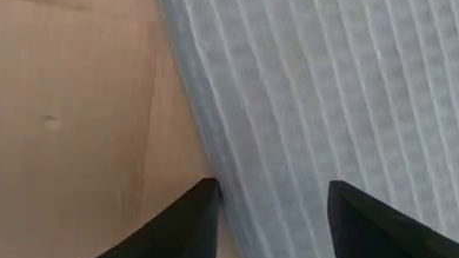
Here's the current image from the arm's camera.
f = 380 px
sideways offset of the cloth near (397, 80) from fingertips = right: 3.8 centimetres
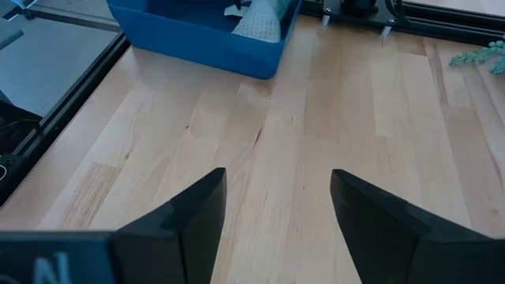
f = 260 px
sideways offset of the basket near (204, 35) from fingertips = left: 7.2 centimetres
